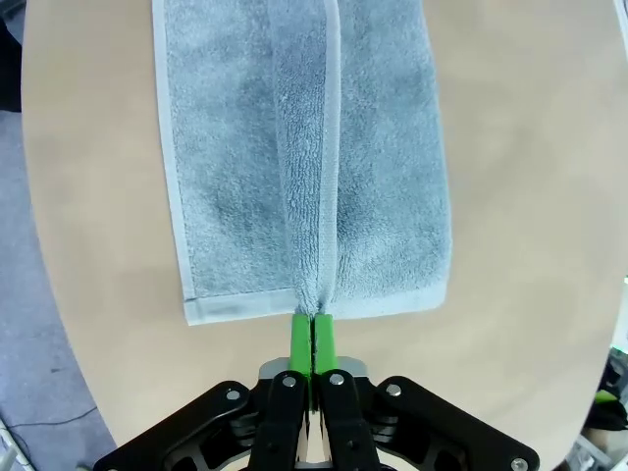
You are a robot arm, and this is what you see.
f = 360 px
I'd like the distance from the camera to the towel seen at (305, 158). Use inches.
Around 6.1in.
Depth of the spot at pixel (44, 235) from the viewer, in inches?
I'd say 7.5in.
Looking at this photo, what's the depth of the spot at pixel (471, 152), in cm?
Approximately 24.2cm.
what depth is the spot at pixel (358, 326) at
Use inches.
Its depth is about 9.9in.
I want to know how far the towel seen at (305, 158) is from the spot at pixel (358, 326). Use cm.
roughly 14.3cm
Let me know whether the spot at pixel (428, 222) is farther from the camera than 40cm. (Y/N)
N
